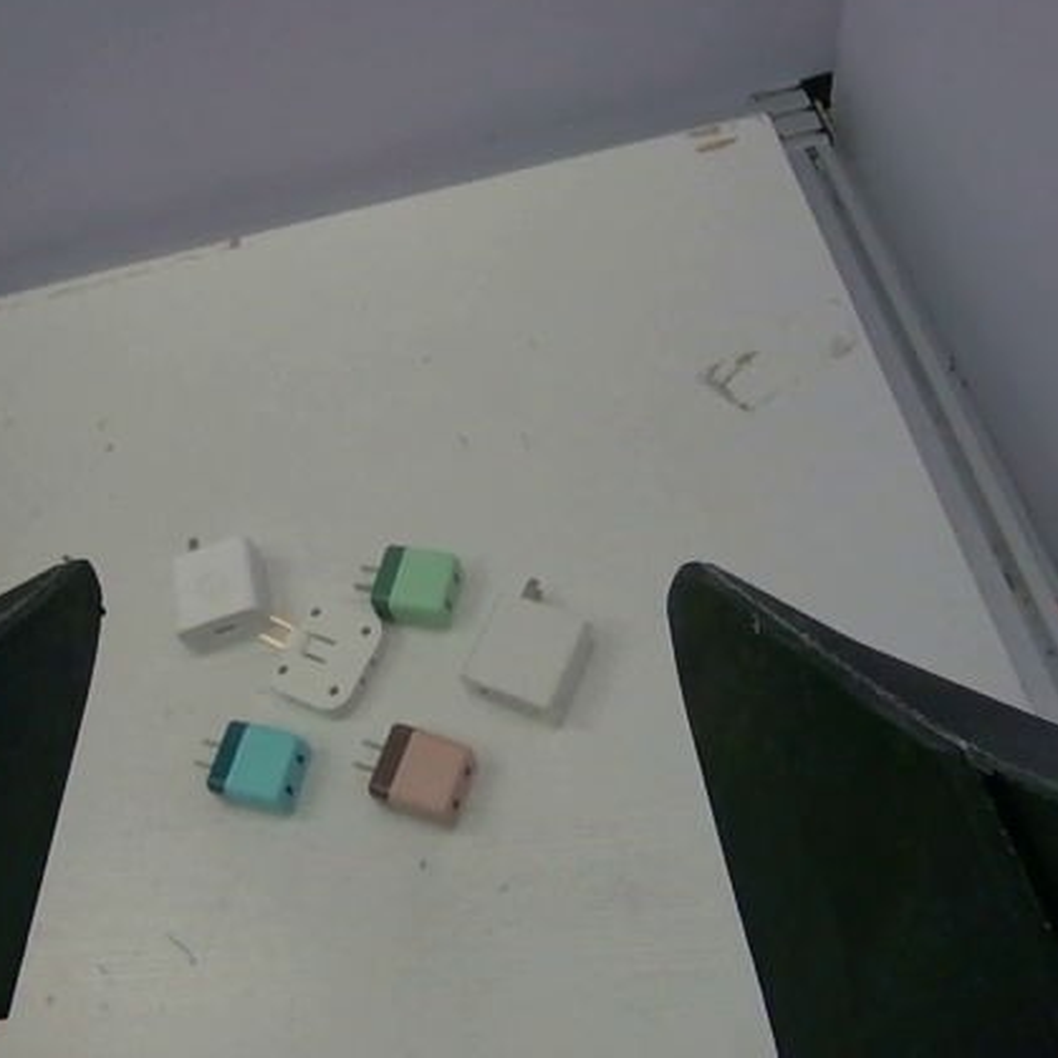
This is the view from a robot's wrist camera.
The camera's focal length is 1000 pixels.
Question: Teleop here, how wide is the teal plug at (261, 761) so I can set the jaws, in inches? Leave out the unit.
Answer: 2.0

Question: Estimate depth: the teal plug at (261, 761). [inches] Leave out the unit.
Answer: 21.2

